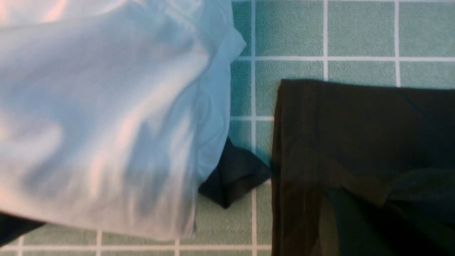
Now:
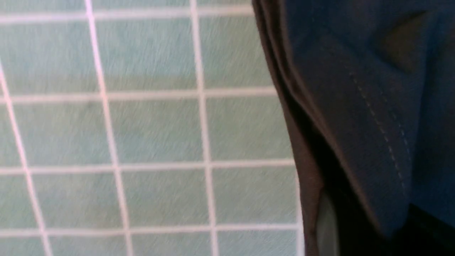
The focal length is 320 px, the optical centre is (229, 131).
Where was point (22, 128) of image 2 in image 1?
out of view
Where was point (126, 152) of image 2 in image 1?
out of view
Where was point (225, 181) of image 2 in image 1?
out of view
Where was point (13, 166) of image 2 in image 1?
out of view
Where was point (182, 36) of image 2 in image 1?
out of view
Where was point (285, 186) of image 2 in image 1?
out of view
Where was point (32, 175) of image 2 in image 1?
out of view
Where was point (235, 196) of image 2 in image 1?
out of view
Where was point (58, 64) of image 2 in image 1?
out of view
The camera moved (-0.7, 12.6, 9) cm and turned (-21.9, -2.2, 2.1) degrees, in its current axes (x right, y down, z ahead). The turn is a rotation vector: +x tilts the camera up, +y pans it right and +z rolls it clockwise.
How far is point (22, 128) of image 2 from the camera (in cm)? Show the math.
Same point in image 1: out of view, so can't triangulate
Estimated depth ~ 16.1 cm
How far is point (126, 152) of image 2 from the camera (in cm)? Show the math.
Same point in image 1: out of view, so can't triangulate
Estimated depth ~ 16.4 cm
